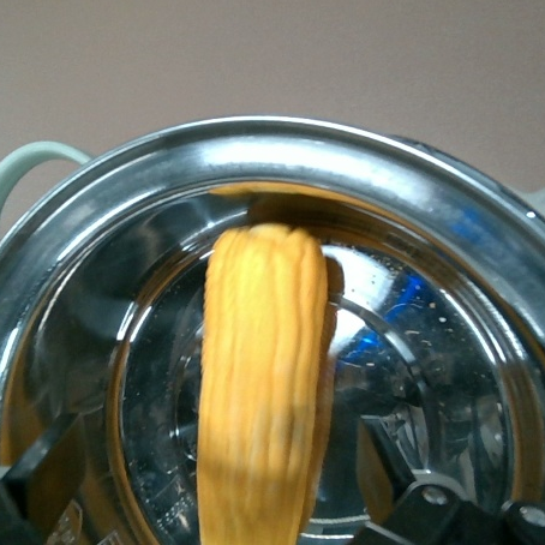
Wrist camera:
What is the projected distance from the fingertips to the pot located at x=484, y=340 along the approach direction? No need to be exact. Around 0.02 meters
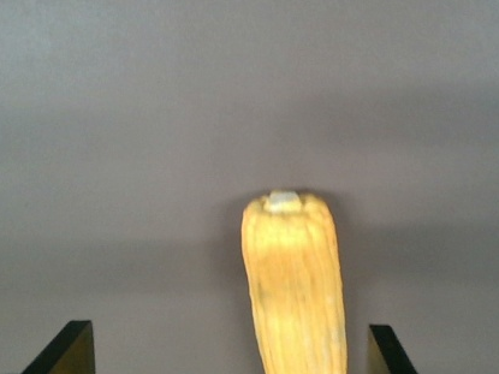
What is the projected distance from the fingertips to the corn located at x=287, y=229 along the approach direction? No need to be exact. Around 0.07 meters
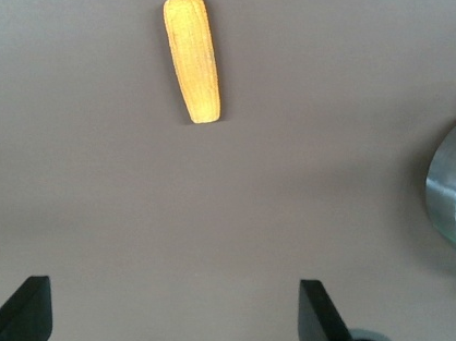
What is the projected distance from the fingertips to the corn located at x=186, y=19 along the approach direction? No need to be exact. Around 0.34 meters
